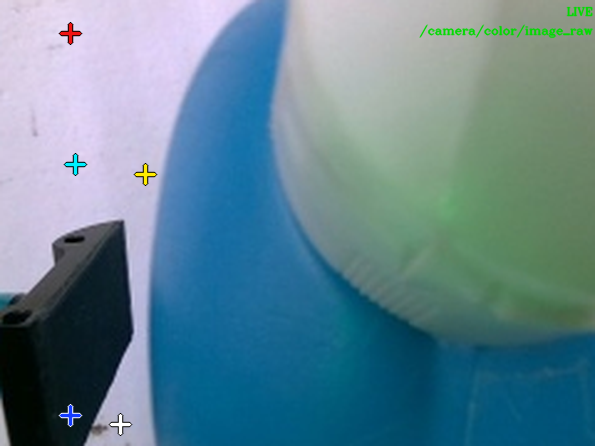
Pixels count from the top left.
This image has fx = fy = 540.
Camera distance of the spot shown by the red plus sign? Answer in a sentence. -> The depth is 9.6 in.
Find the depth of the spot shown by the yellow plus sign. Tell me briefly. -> Roughly 8.9 in.
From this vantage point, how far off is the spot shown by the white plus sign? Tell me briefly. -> Looks like 7.5 in.
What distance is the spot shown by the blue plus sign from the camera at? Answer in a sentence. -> It's roughly 3.2 in from the lens.
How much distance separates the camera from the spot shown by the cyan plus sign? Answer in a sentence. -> Its depth is about 8.8 in.
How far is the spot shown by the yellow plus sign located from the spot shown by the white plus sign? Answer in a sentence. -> My estimate is 4.0 in.
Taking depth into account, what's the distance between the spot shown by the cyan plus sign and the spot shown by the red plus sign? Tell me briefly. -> approx 2.7 in
